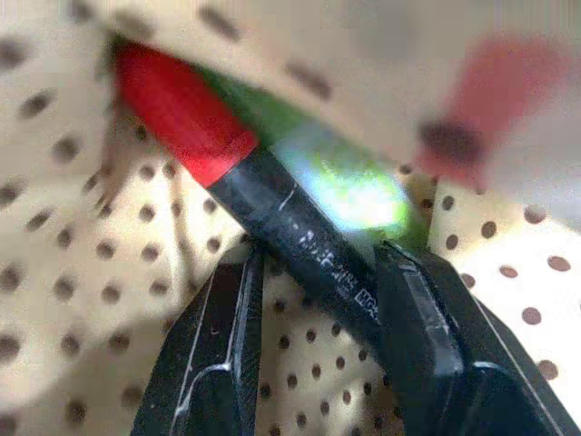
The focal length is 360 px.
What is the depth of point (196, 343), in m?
0.063
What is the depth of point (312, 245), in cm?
9.1
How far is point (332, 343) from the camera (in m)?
0.108
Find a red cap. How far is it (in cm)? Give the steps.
Pixel: (176, 106)
Endpoints: (152, 132), (204, 83)
Span in pixels = √((204 - 152)² + (132 - 83)²) = 71 px
Actual span ≈ 1.7 cm
Distance from the camera = focal length × actual span / span in pixels = 360 × 1.7 / 71 = 8.6 cm
